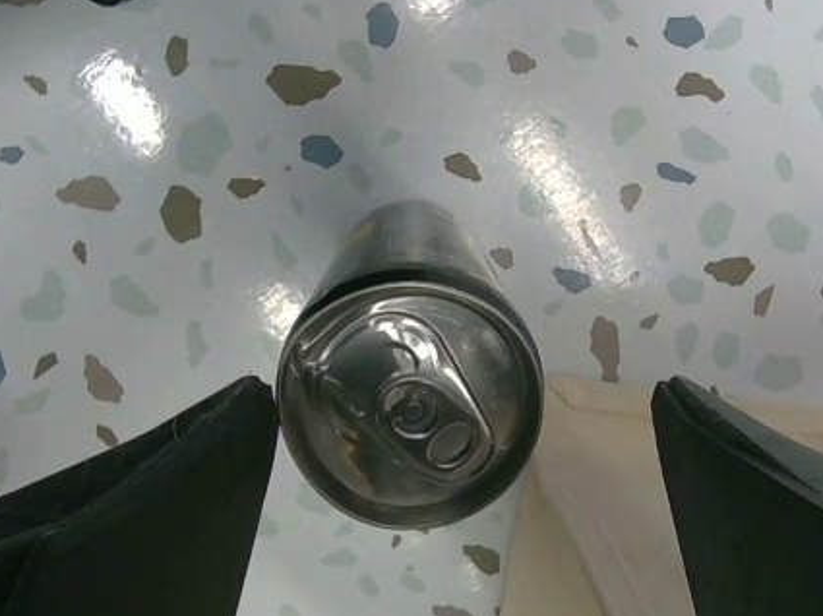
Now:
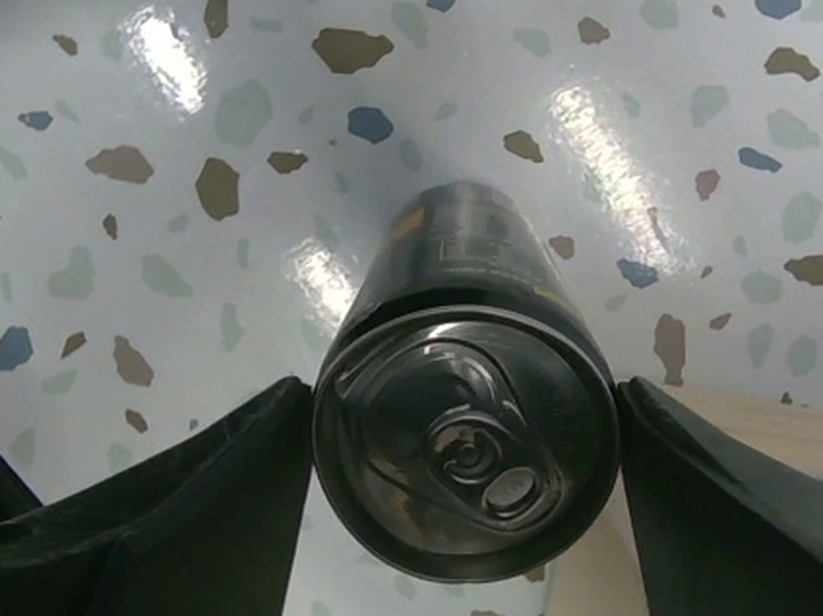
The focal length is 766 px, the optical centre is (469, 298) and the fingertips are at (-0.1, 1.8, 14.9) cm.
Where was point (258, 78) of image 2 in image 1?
[217, 111]
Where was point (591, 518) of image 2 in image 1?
[519, 469]
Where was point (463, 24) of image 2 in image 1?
[404, 58]
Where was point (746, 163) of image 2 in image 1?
[664, 177]
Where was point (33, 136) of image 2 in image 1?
[6, 170]
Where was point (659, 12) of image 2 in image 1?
[579, 44]
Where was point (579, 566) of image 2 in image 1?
[532, 551]
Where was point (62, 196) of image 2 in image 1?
[34, 225]
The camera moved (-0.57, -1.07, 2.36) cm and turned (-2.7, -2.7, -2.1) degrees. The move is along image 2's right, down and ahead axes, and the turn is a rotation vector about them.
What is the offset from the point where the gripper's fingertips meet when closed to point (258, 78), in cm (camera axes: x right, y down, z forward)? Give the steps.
Match in image 1: (217, 111)
Lens distortion: small
Corrected for the turn = (217, 111) rotated by (2.7, 2.7, 2.1) degrees = (261, 67)
Disparity in y = 67 - 78 = -11 px
Pixels from centre = 67 - 298 = -231 px
Depth = (focal length * move down - pixels from centre * move ahead) / disparity = (766 * (-1.07) - (-231) * 2.36) / (-11) = (-819.62 - (-545.16)) / (-11) = -274.46 / (-11) = 25.0 cm
Right of the camera = (x - centre x) * depth / focal length = (258 - 469) * 25.0 / 766 = -6.9 cm
Down from the camera = (y - centre y) * depth / focal length = (78 - 298) * 25.0 / 766 = -7.2 cm
Offset = (right, down, depth) - fingertips = (-6.9, -7.2, 25.0) - (-0.1, 1.8, 14.9) = (-6.8, -9.0, 10.1) cm
Between the fingers? no
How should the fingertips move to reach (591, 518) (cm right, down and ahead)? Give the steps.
Match in image 1: (519, 469)
Lens distortion: small
Corrected for the turn = (519, 469) rotated by (2.7, 2.7, 2.1) degrees = (549, 434)
Disparity in y = 434 - 518 = -84 px
Pixels from centre = 434 - 298 = 136 px
Depth = (focal length * move down - pixels from centre * move ahead) / disparity = (766 * (-1.07) - 136 * 2.36) / (-84) = (-819.62 - 320.96) / (-84) = -1140.58 / (-84) = 13.6 cm
Right of the camera = (x - centre x) * depth / focal length = (591 - 469) * 13.6 / 766 = 2.2 cm
Down from the camera = (y - centre y) * depth / focal length = (518 - 298) * 13.6 / 766 = 3.9 cm
Offset = (right, down, depth) - fingertips = (2.2, 3.9, 13.6) - (-0.1, 1.8, 14.9) = (2.3, 2.1, -1.3) cm
Between the fingers? maybe
